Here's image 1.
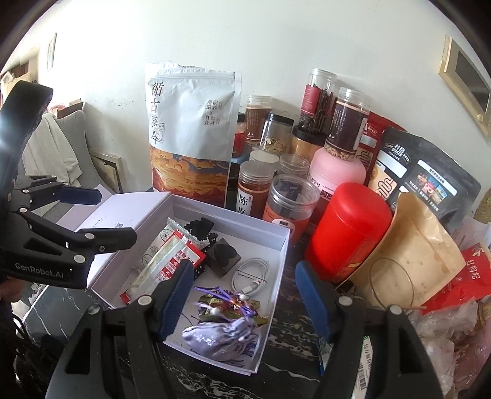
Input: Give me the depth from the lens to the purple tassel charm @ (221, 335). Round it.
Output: 0.15 m, roughly.
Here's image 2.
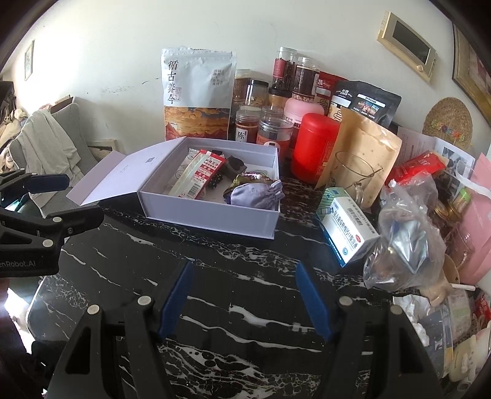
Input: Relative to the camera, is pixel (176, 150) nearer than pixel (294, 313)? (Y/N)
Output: N
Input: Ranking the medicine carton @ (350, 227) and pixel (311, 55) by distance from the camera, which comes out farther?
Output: Pixel (311, 55).
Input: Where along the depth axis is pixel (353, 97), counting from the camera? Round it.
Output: Depth: 0.33 m.
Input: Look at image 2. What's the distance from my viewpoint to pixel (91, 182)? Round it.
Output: Its depth is about 0.37 m.
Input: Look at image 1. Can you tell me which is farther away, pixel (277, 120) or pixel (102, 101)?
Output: It would be pixel (102, 101).
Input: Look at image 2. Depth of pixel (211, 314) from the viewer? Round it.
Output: Roughly 0.21 m.
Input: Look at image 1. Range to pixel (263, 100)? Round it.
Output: Pixel (263, 100) sits about 0.36 m away.
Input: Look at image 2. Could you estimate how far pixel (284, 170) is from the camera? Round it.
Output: The depth is 0.47 m.
